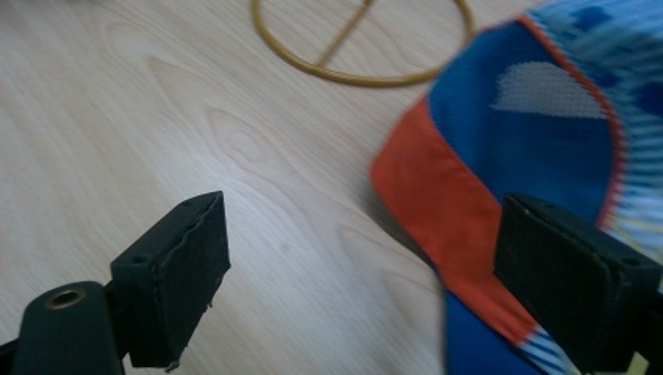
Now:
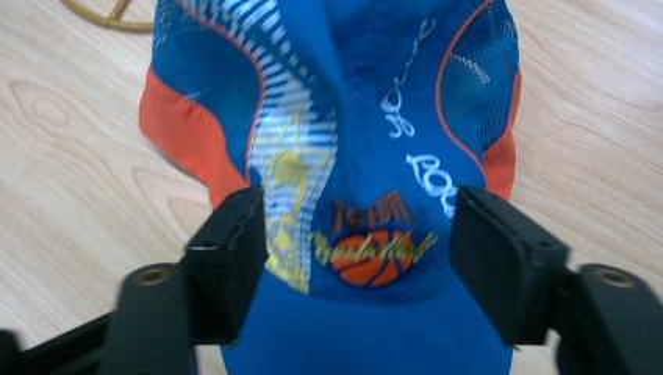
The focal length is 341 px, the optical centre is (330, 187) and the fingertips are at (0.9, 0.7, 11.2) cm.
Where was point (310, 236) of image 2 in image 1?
out of view
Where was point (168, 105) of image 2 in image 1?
[429, 159]
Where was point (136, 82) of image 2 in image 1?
[342, 132]
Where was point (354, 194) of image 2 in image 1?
out of view
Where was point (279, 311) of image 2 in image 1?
out of view
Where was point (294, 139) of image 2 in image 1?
out of view
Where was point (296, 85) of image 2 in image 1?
out of view
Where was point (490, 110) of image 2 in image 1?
out of view
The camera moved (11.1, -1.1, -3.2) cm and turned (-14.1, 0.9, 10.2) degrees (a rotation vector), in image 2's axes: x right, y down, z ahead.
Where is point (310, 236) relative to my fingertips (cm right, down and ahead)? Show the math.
In image 1: out of view, so can't triangulate
Estimated depth ≈ 12.3 cm
Right of the camera = (x - centre x) * depth / focal length = (310 - 330) * 12.3 / 341 = -0.7 cm
Down from the camera = (y - centre y) * depth / focal length = (236 - 187) * 12.3 / 341 = 1.8 cm
Offset = (right, down, depth) - fingertips = (-0.7, 1.8, 12.3) - (0.9, 0.7, 11.2) = (-1.6, 1.1, 1.1) cm
Would the fingertips close on that exact spot? maybe
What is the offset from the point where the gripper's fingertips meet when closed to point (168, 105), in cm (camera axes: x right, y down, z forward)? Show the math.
In image 1: (429, 159)
Lens distortion: small
Without the rotation = (429, 159) rotated by (14.1, -0.9, -10.2) degrees = (414, 54)
Shift in x = 414 - 168 = 246 px
Pixels from centre = 414 - 330 = 84 px
Depth = (focal length * move right - pixels from centre * move ahead) / shift = (341 * 11.1 - 84 * (-3.2)) / 246 = (3785.1 - (-268.8)) / 246 = 4053.9 / 246 = 16.5 cm
Right of the camera = (x - centre x) * depth / focal length = (168 - 330) * 16.5 / 341 = -7.8 cm
Down from the camera = (y - centre y) * depth / focal length = (105 - 187) * 16.5 / 341 = -4.0 cm
Offset = (right, down, depth) - fingertips = (-7.8, -4.0, 16.5) - (0.9, 0.7, 11.2) = (-8.7, -4.7, 5.3) cm
Would the fingertips close on that exact spot? no
